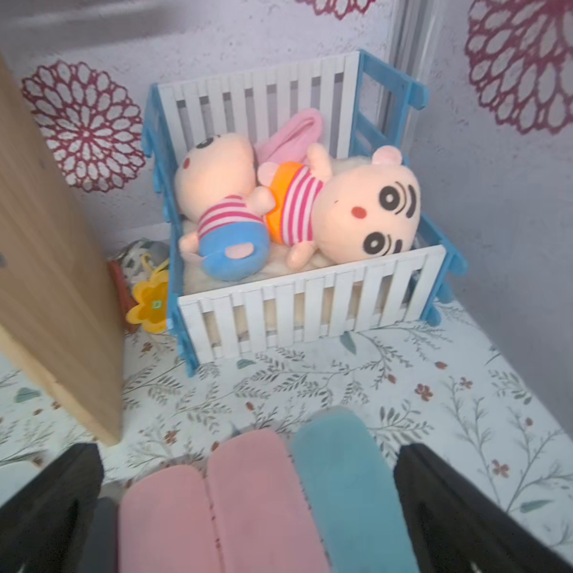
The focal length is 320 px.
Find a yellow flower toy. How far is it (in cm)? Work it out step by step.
Position in the image: (151, 302)
Opposite edges: (146, 331), (148, 254)
Span in pixels = sqrt((148 - 146)^2 + (331 - 254)^2) = 77 px
Actual span ≈ 9.2 cm
Depth = focal length * actual span / span in pixels = 320 * 9.2 / 77 = 38.2 cm
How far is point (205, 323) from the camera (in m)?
0.334
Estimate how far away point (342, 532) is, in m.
0.262
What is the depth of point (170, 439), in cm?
32.7
